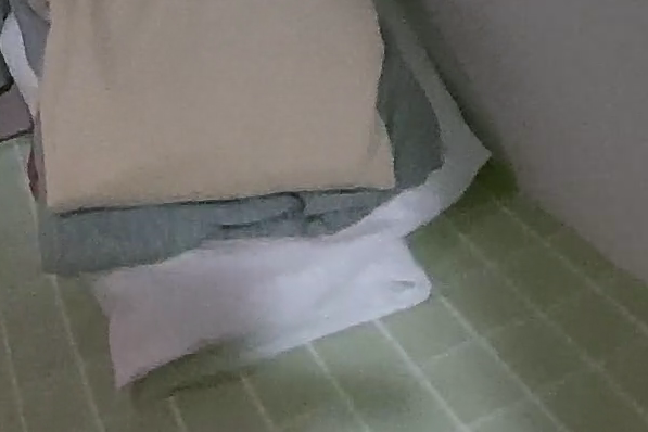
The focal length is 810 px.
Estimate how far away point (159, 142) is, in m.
0.37
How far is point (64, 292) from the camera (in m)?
0.39
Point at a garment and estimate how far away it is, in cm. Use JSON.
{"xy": [216, 41], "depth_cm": 38.3}
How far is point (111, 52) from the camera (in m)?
0.37
